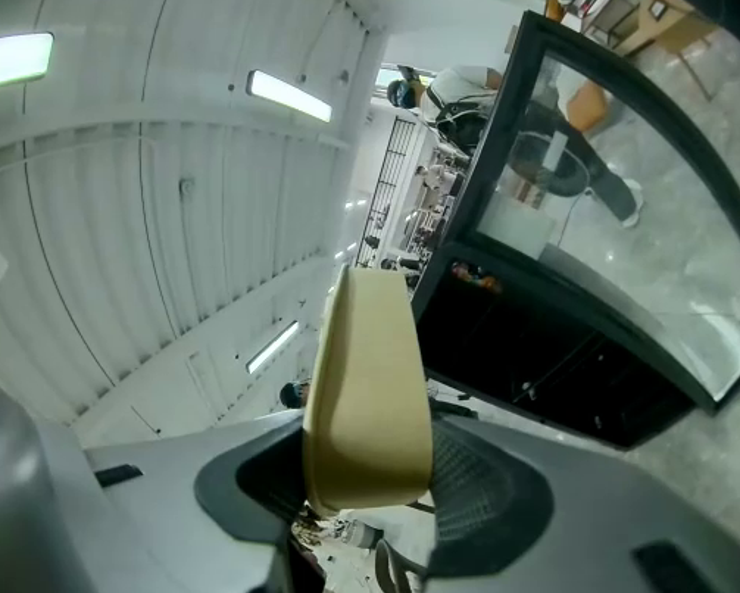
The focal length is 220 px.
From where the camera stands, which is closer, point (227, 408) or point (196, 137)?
point (196, 137)

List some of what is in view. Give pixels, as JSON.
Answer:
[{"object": "container", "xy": [365, 389]}]

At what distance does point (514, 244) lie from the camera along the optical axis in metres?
0.28

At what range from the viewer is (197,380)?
213.1 cm

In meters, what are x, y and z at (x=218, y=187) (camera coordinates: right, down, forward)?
(-1.305, -0.955, 1.605)

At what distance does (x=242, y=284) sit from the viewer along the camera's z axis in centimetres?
241.2

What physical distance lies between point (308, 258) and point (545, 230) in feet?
12.17

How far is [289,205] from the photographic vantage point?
2657 millimetres

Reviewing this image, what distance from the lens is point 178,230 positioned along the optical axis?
1404mm

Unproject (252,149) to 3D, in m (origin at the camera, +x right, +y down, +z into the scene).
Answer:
(-1.097, -1.391, 1.737)

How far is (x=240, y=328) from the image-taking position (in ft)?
8.74

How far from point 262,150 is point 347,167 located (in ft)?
5.29

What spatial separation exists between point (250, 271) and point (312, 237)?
1.36m

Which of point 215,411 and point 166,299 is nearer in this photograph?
point 166,299

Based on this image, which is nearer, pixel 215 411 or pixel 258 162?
pixel 258 162

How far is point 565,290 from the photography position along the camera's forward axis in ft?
0.88

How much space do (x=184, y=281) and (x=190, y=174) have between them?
90.5 cm

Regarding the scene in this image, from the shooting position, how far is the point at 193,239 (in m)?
1.57
